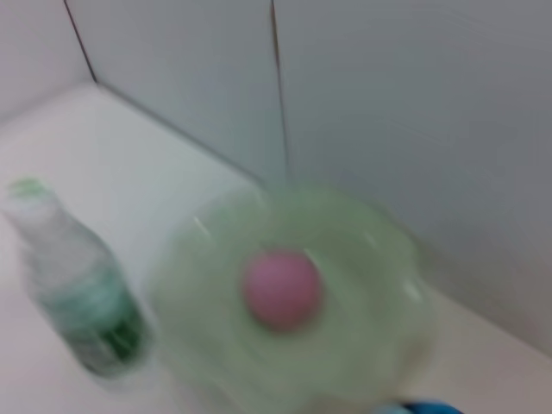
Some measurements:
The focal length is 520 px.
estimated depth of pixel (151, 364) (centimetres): 42.5
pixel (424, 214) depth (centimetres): 42.0
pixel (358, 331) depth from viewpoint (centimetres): 43.3
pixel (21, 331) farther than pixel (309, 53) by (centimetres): 6.3
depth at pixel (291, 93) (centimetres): 45.4
